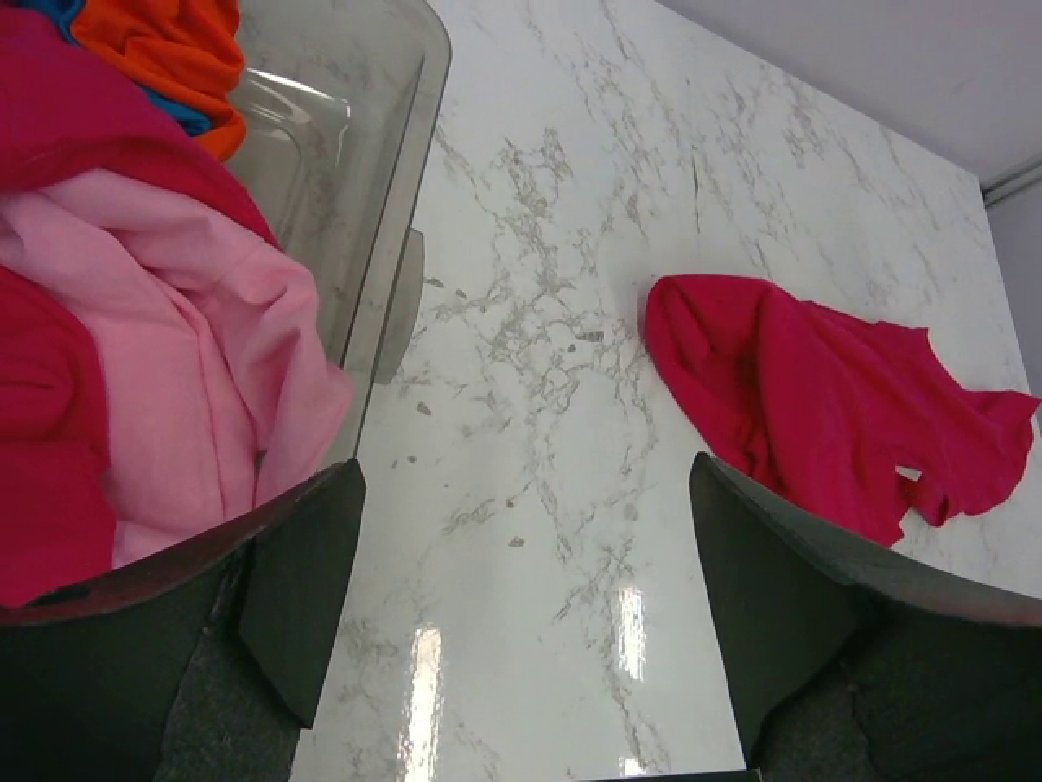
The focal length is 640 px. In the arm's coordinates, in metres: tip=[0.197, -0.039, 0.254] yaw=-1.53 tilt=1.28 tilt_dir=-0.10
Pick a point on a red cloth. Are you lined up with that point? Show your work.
Red cloth: pixel (819, 399)
Where the gripper would land, going straight down: (336, 568)
Offset right in the picture ≈ 0.343 m
Offset up in the picture ≈ 0.136 m
Picture right, in the arm's axes = (cos(yaw), sin(yaw)) = (cos(-1.53), sin(-1.53)) = (0.041, -0.999)
Picture up, in the arm's axes = (-sin(yaw), cos(yaw)) = (0.999, 0.041)
Move = offset right * picture right + offset up * picture up = 0.343 * (0.041, -0.999) + 0.136 * (0.999, 0.041) = (0.150, -0.337) m
Target = tip + move = (0.197, -0.039) + (0.150, -0.337) = (0.347, -0.376) m
Length of the move = sqrt(0.150^2 + (-0.337)^2) = 0.369 m
Lined up (within 0.02 m)? 0.369 >= 0.02, so no
